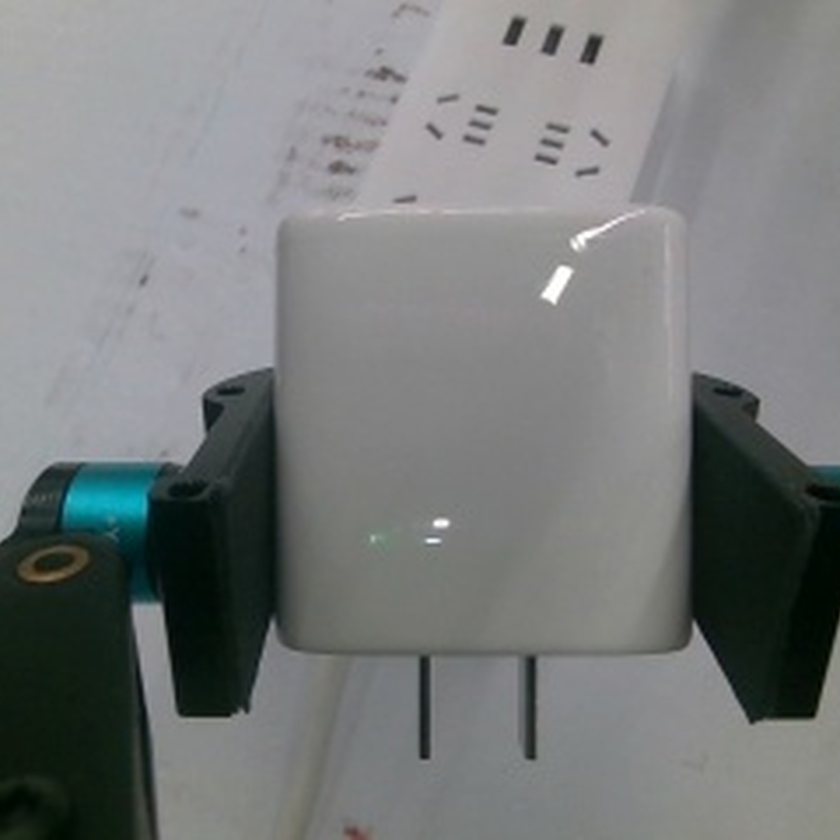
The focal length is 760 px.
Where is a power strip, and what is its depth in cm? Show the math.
Position in the image: (530, 110)
Endpoints: (400, 103), (663, 103)
Span in pixels = 663 - 400 = 263 px
Actual span ~ 8.9 cm
Distance from the camera = focal length * actual span / span in pixels = 760 * 8.9 / 263 = 25.7 cm
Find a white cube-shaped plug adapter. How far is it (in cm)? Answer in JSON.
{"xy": [481, 376], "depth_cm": 8.0}
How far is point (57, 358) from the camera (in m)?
0.28
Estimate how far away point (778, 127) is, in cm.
27.8
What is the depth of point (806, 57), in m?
0.29
